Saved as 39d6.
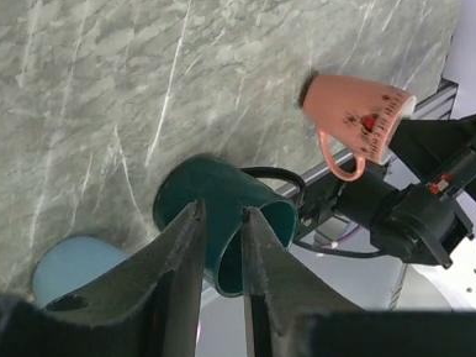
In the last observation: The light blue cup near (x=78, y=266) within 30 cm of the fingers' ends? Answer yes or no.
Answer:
yes
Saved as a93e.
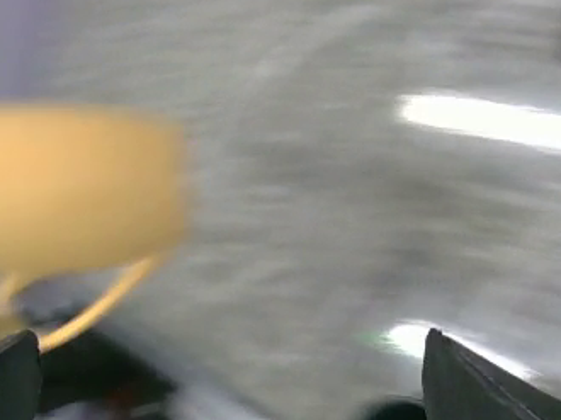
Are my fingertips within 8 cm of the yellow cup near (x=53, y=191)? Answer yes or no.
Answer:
no
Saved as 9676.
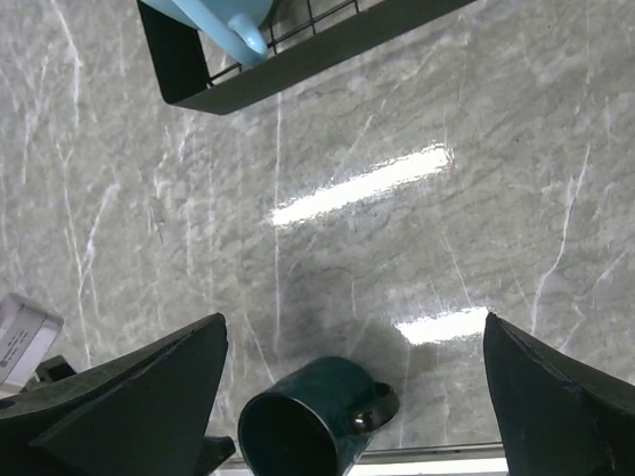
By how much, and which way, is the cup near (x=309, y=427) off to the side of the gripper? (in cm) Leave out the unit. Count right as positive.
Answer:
-4.7
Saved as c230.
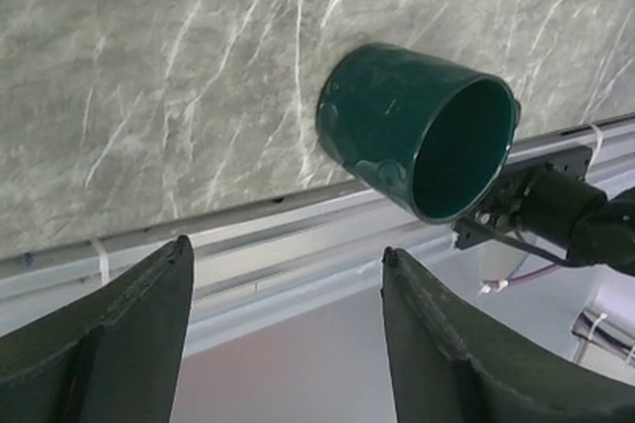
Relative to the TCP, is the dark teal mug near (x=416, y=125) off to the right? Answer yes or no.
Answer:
yes
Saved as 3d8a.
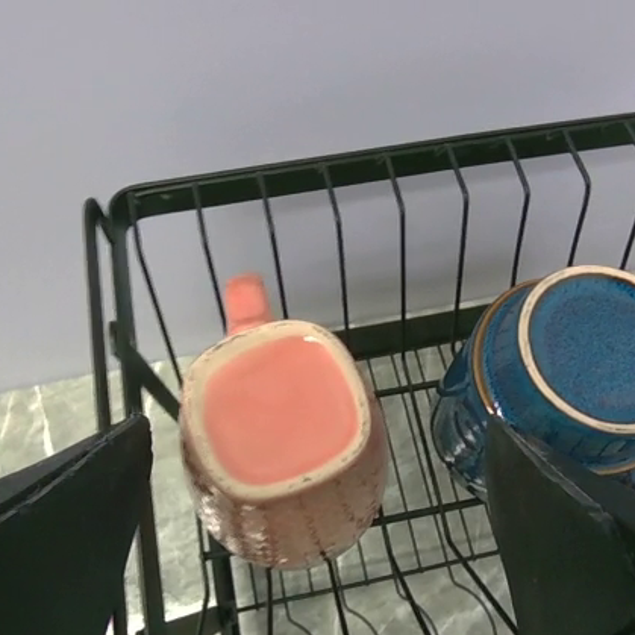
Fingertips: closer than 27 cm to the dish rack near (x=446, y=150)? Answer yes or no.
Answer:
yes
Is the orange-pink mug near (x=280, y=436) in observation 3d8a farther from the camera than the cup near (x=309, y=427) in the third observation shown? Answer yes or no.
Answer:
no
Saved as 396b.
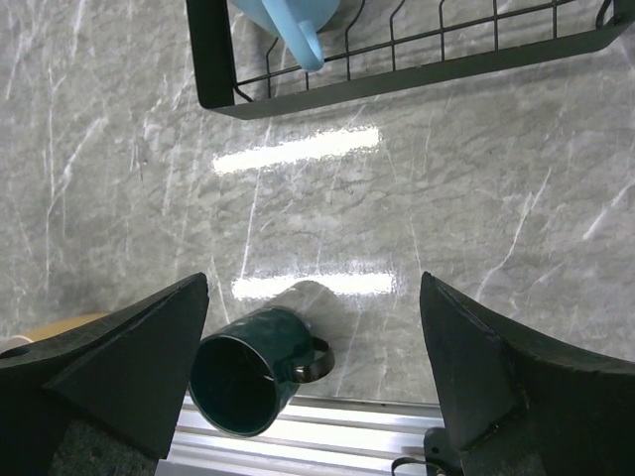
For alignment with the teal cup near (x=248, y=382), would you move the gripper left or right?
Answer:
left
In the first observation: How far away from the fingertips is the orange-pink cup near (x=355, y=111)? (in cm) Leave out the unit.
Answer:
30.8
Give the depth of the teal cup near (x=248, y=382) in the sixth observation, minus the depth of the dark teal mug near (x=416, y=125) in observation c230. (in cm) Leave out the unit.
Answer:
5.7
